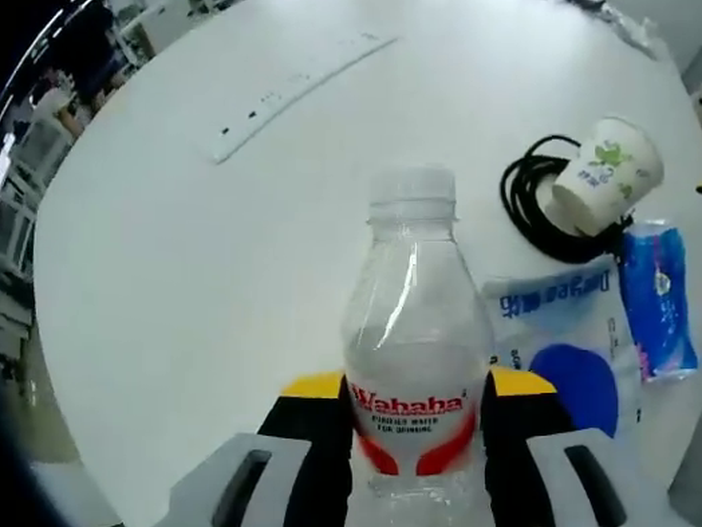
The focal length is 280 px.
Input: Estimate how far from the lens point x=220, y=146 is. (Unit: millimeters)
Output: 259 millimetres
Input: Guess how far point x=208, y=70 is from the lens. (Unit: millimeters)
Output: 335 millimetres
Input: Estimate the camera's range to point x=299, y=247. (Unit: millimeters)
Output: 206 millimetres
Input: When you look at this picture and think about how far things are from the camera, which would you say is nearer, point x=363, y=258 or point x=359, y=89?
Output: point x=363, y=258
